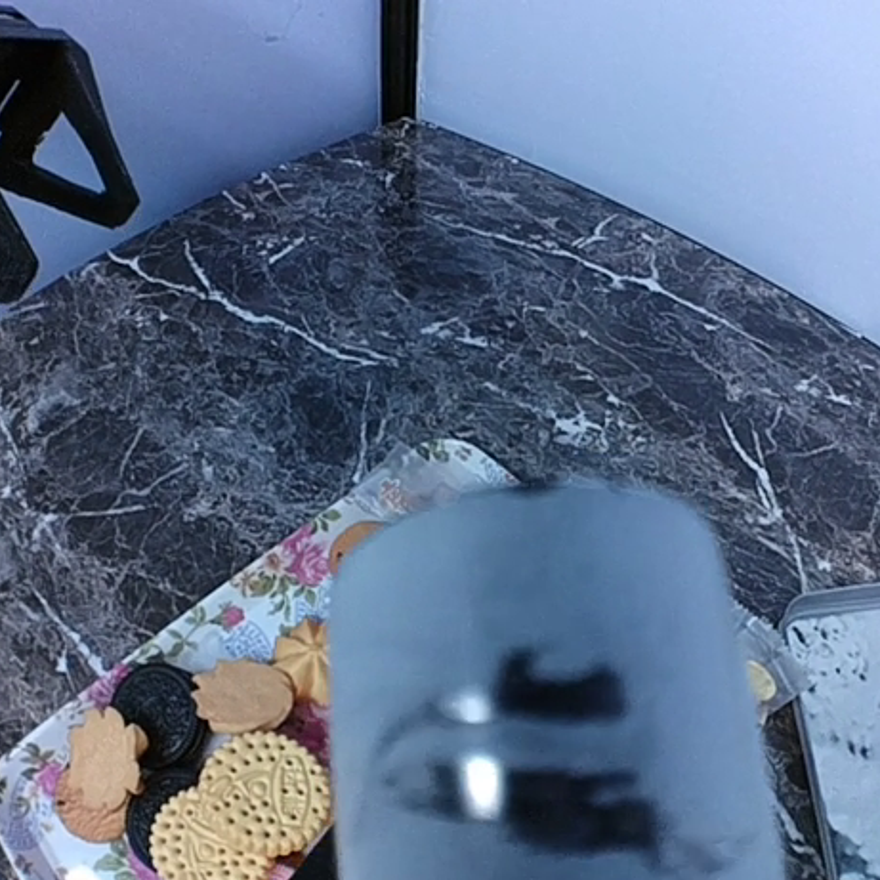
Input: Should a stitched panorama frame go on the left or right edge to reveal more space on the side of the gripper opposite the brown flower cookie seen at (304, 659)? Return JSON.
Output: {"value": "right"}
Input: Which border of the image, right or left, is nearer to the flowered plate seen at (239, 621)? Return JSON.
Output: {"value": "left"}
